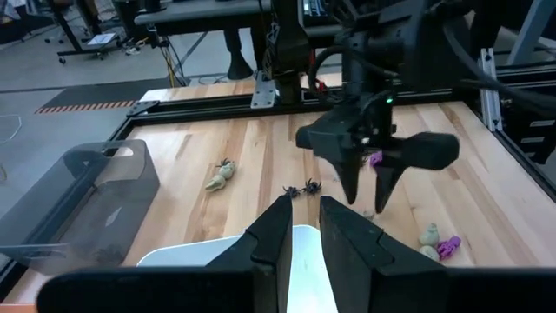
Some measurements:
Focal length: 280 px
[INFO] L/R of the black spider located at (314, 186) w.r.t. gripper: Right
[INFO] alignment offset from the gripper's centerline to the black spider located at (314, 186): Right: 41 mm, down: 136 mm
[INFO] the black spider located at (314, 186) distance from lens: 442 mm
